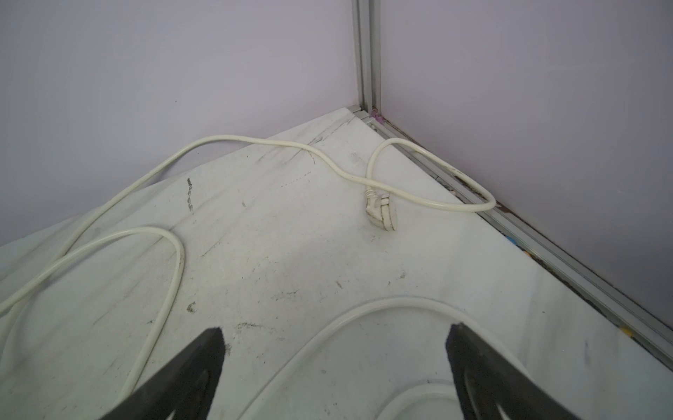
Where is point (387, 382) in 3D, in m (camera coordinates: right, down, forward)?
(0.038, 0.115, 0.162)

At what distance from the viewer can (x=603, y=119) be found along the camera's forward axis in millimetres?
181

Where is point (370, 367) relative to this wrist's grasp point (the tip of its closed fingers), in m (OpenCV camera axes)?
(0.028, 0.060, 0.075)

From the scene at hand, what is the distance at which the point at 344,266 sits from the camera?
224mm

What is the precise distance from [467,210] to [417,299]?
10.6 cm

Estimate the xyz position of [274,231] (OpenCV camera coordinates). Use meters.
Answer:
(-0.065, 0.030, 0.264)

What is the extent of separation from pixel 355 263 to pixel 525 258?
14.5cm

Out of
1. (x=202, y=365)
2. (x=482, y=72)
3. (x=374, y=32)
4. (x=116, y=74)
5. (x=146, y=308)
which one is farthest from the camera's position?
(x=374, y=32)

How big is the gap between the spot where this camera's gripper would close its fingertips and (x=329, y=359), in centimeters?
10.1

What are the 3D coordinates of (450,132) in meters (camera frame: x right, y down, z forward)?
(0.157, -0.087, 0.314)

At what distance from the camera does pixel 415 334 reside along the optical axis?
178 mm

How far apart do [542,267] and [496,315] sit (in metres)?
0.062

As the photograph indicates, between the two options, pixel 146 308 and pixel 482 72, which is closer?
pixel 146 308

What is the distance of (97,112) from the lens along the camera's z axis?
12.35 inches

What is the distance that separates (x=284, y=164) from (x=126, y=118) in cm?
22.7

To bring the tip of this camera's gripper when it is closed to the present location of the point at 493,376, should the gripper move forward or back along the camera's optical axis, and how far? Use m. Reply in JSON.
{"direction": "back", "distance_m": 0.026}

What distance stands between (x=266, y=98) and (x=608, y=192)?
1.378 feet

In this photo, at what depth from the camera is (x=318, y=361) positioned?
17.6cm

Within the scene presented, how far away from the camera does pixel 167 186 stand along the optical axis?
1.140ft

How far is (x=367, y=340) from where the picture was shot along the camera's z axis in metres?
0.180

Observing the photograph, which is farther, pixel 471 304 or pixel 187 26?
pixel 187 26

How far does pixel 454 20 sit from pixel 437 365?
0.314 m

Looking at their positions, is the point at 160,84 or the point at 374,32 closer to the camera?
the point at 160,84

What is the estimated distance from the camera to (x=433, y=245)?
223mm

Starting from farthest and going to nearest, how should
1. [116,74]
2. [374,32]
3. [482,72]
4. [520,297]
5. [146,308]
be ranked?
[374,32] → [116,74] → [482,72] → [146,308] → [520,297]

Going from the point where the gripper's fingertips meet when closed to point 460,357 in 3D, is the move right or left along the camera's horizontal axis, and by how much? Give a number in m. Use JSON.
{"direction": "right", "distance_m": 0.047}

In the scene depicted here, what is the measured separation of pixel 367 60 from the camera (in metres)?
0.393
